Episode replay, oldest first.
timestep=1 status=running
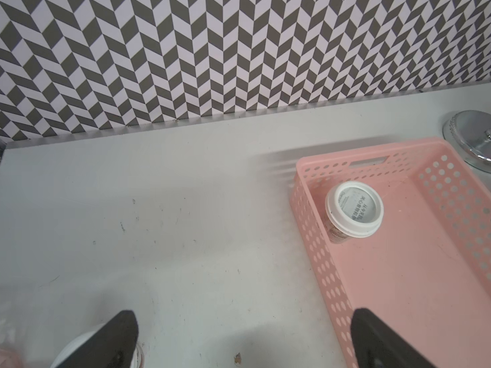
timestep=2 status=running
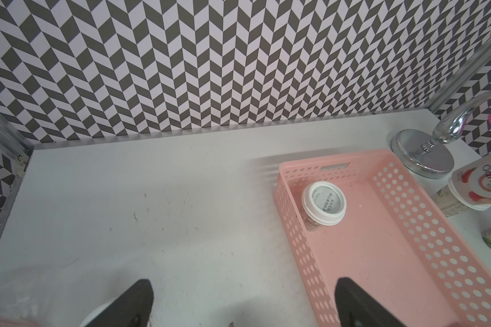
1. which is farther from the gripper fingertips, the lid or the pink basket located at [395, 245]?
pink basket
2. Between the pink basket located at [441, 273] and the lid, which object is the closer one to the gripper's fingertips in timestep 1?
lid
